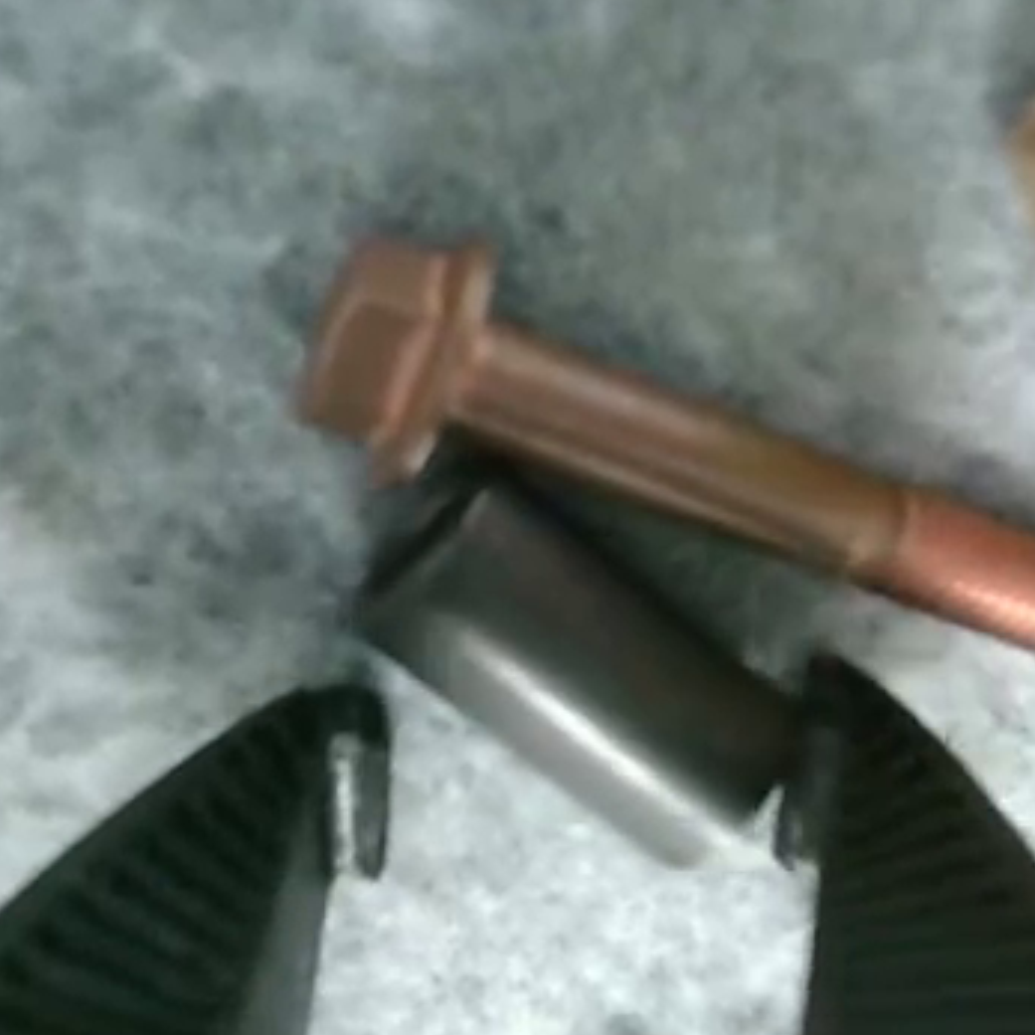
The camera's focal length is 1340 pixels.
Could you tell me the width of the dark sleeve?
The estimated width of the dark sleeve is 0.6 inches.
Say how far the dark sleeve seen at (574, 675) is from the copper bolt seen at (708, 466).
The real-world distance between the dark sleeve and the copper bolt is approximately 0.7 inches.
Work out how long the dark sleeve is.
Taking its longest dimension, the dark sleeve measures about 1.3 inches.
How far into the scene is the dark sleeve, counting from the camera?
Along the camera's viewing axis, the dark sleeve is 3.8 inches out.
